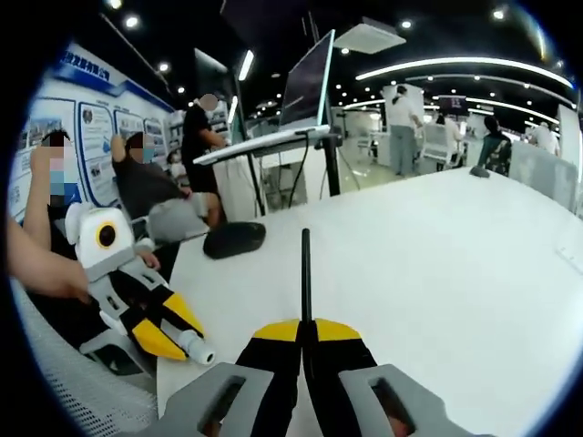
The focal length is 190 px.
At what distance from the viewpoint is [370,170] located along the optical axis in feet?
12.20

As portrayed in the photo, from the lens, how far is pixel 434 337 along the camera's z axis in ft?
0.35

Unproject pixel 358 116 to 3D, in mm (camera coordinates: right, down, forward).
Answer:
(1746, -3171, 4799)

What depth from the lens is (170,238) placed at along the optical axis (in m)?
0.93

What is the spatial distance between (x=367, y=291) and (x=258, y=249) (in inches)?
6.18

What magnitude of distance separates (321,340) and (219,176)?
4.942ft

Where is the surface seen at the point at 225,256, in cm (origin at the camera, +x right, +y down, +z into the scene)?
(-10.2, 4.3, 25.5)

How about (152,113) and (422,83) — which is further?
(422,83)

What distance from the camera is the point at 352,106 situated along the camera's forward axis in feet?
15.57

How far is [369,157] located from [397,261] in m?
4.92

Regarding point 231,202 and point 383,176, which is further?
point 383,176

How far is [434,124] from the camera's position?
2.10 m

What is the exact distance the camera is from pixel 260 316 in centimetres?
16.2

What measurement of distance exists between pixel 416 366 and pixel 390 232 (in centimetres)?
19.2

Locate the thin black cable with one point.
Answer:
[306,265]

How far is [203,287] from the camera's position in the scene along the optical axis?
0.669ft

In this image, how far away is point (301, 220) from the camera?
0.33 m

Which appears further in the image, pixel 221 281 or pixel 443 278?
pixel 221 281
